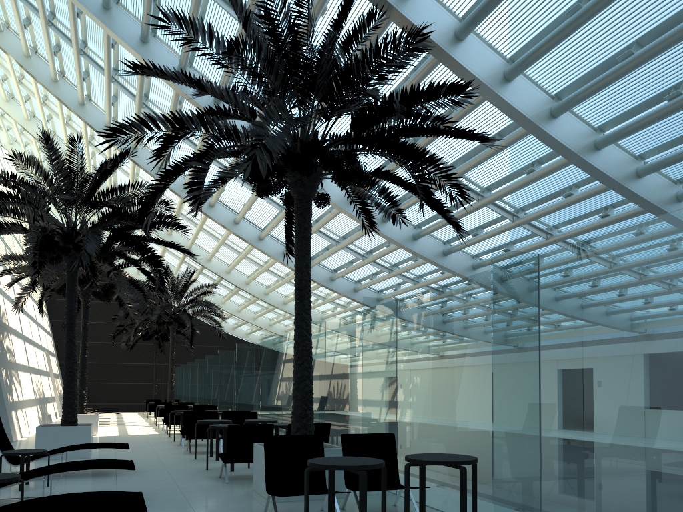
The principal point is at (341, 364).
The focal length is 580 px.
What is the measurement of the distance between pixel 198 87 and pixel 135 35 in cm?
692

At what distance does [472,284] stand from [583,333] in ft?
5.61

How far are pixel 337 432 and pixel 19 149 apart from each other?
26.5 metres

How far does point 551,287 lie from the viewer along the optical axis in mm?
5118

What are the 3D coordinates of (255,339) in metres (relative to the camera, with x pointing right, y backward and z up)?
(-5.62, -38.15, 1.61)

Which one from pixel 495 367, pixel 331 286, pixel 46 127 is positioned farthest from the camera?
pixel 46 127

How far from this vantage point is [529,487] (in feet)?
16.9

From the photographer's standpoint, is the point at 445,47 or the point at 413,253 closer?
the point at 445,47

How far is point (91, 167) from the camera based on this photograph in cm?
2291

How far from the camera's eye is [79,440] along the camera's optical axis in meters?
11.6

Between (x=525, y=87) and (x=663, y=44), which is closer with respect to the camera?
(x=663, y=44)

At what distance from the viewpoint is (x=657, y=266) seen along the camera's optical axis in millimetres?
4120

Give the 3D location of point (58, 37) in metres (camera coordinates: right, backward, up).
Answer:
(-7.73, -15.87, 8.93)

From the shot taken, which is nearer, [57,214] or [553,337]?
[553,337]

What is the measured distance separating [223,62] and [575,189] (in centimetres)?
714

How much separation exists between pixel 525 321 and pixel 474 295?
1.10 meters

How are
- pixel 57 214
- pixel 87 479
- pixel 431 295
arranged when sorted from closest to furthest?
pixel 431 295, pixel 87 479, pixel 57 214

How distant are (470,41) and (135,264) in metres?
8.69

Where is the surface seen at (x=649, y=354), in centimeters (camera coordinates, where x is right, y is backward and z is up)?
(221, -417, 7)

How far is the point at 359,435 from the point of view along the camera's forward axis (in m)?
6.96

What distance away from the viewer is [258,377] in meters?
15.4

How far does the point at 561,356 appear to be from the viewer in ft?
16.3

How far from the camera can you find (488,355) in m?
5.96
